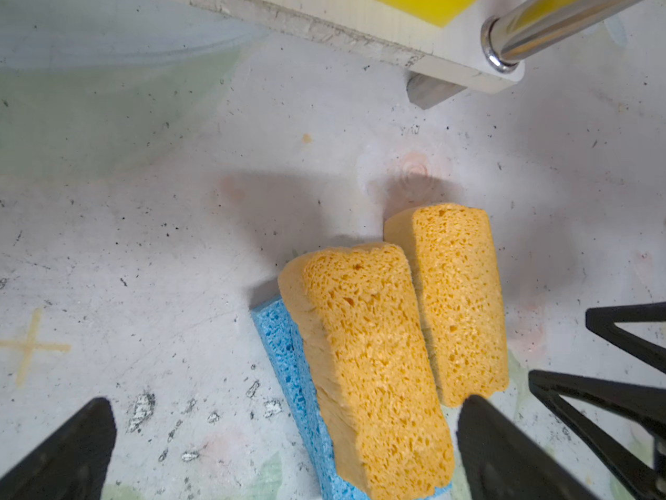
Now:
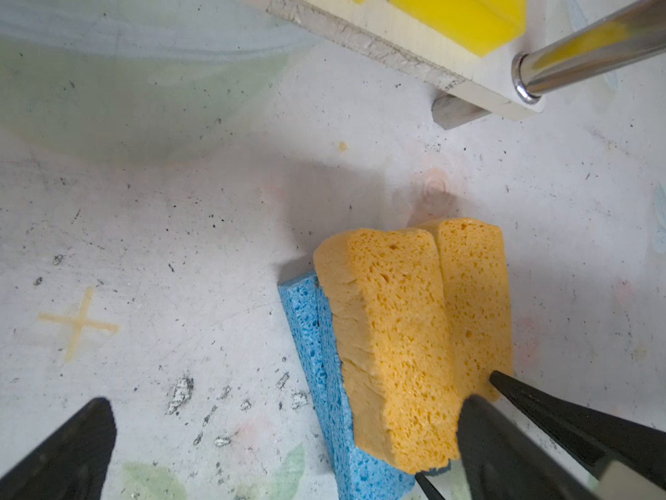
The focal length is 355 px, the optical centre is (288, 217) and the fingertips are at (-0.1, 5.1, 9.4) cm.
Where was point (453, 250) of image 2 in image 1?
[431, 239]
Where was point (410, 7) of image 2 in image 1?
out of view
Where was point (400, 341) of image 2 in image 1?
[371, 367]
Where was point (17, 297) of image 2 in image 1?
out of view
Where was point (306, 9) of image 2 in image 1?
out of view
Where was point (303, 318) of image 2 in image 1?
[275, 343]
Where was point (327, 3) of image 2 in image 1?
out of view
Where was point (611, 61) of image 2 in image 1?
[590, 13]
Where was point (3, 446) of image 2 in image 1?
out of view
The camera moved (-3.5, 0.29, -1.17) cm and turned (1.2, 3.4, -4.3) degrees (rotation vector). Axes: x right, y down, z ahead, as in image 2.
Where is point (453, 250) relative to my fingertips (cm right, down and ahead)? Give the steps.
Match in image 1: (431, 239)
Lens distortion: small
Corrected for the turn = (431, 239) rotated by (-1.2, -3.4, 4.3) degrees = (405, 256)
Shift in x = 405 - 453 = -48 px
Pixels from centre = 405 - 288 = 117 px
Depth = (focal length * move right - pixels from centre * move ahead) / shift = (355 * (-3.5) - 117 * (-1.17)) / (-48) = (-1242.5 - (-136.89)) / (-48) = -1105.61 / (-48) = 23.0 cm
Right of the camera = (x - centre x) * depth / focal length = (453 - 288) * 23.0 / 355 = 10.7 cm
Down from the camera = (y - centre y) * depth / focal length = (250 - 217) * 23.0 / 355 = 2.1 cm
Offset = (right, down, depth) - fingertips = (10.7, 2.1, 23.0) - (-0.1, 5.1, 9.4) = (10.8, -3.0, 13.6) cm
Between the fingers? no
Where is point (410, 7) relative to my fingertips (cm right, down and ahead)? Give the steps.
Match in image 1: out of view, so can't triangulate
Estimated depth ≈ 18.0 cm
Right of the camera ≈ 6.2 cm
Down from the camera ≈ -10.0 cm
Offset = (right, down, depth) - fingertips = (6.2, -10.0, 18.0) - (-0.1, 5.1, 9.4) = (6.3, -15.1, 8.6) cm
Between the fingers? no
